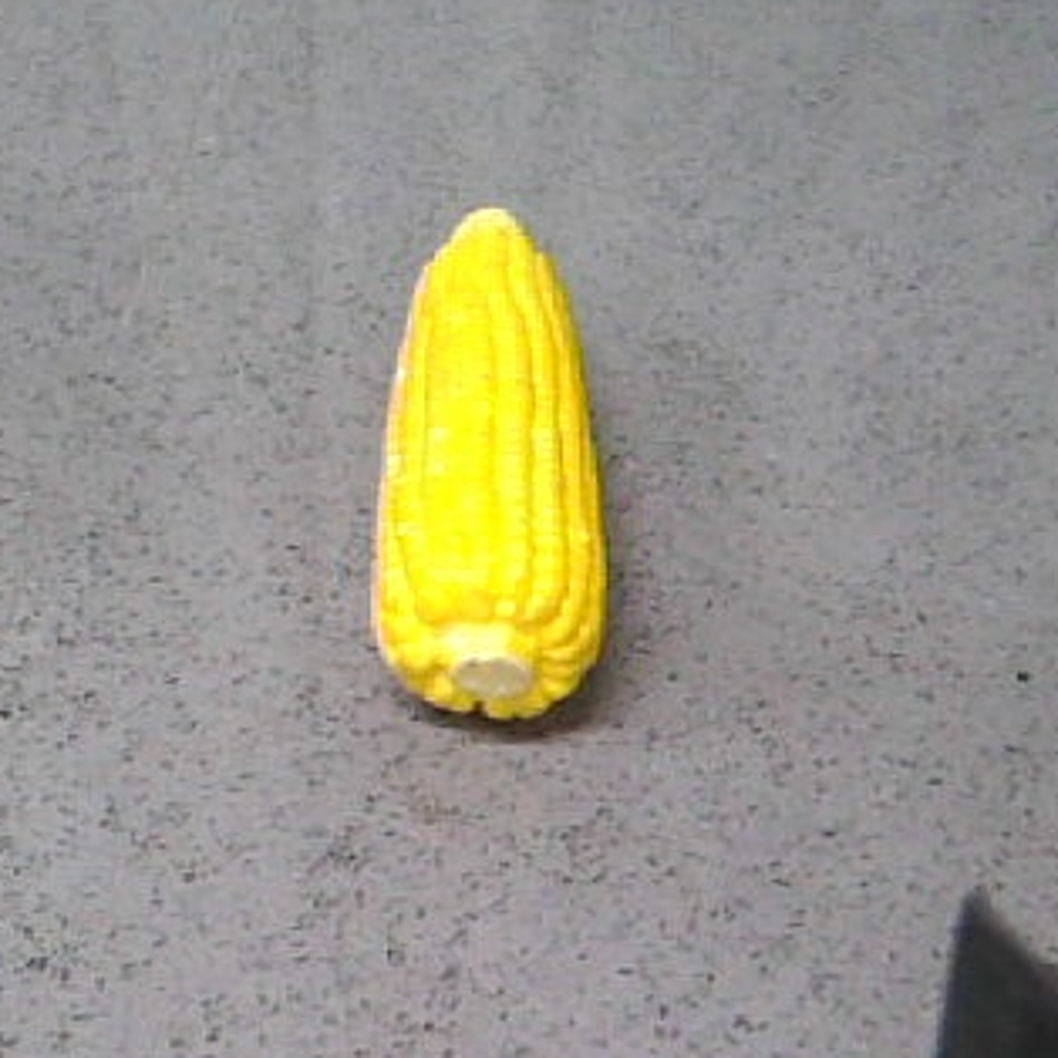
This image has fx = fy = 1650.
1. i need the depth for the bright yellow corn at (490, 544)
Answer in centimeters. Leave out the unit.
34.9
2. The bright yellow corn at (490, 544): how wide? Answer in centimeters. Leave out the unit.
4.7
